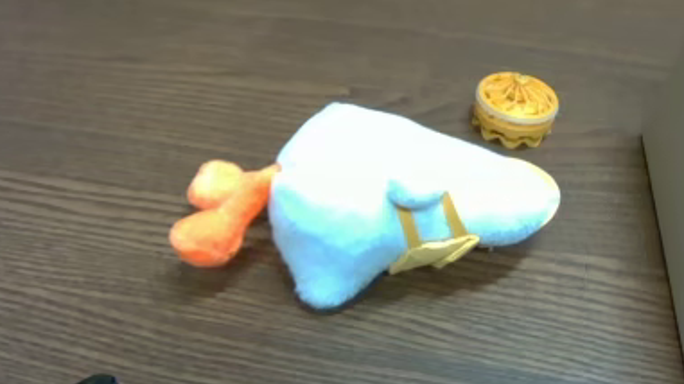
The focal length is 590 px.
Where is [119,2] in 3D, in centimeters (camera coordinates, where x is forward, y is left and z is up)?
(47.9, 17.1, 14.8)

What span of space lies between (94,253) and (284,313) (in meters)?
0.099

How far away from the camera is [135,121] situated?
14.56 inches

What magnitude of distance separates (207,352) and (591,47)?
362 millimetres

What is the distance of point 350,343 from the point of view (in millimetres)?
255

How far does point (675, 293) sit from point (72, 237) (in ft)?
0.969

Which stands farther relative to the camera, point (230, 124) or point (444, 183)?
point (230, 124)

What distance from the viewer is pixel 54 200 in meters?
0.321

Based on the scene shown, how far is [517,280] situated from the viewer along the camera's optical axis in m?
0.277

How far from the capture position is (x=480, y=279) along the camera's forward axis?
27.9 cm

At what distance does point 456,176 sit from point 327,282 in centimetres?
7.2

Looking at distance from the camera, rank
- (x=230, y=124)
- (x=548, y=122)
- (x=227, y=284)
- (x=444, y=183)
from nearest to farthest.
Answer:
(x=444, y=183) → (x=227, y=284) → (x=548, y=122) → (x=230, y=124)

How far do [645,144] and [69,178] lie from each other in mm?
339

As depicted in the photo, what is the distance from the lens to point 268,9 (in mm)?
474

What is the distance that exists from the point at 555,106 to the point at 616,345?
0.505 feet

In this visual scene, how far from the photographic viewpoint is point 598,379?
0.239 metres

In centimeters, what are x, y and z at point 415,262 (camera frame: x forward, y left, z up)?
(25.4, -3.3, -3.1)

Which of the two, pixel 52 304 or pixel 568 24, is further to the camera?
pixel 568 24

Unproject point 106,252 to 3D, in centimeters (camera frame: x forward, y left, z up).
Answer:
(29.5, 11.2, -2.9)

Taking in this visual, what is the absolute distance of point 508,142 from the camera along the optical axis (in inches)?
13.68

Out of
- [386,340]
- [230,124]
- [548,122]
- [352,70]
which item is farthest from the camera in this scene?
[352,70]

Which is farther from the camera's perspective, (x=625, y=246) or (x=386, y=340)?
(x=625, y=246)

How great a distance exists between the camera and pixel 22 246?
29.8 cm
